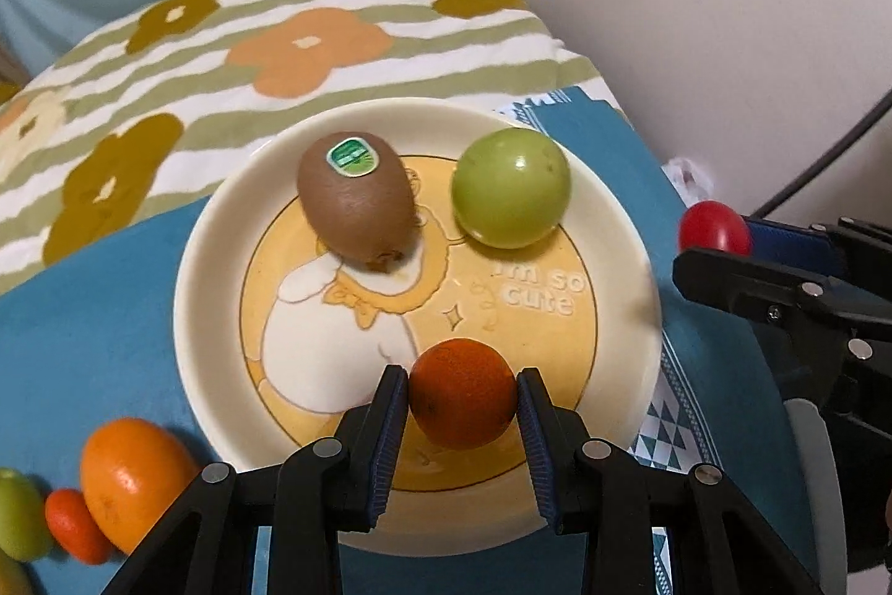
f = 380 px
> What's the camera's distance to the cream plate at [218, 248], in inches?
5.4 inches
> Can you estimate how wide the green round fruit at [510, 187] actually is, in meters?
0.052 meters
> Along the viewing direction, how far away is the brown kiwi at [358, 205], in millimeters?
143 millimeters
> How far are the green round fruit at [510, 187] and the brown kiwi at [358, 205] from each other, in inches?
2.4 inches
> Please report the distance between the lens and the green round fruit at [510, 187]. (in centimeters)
14.6 centimeters
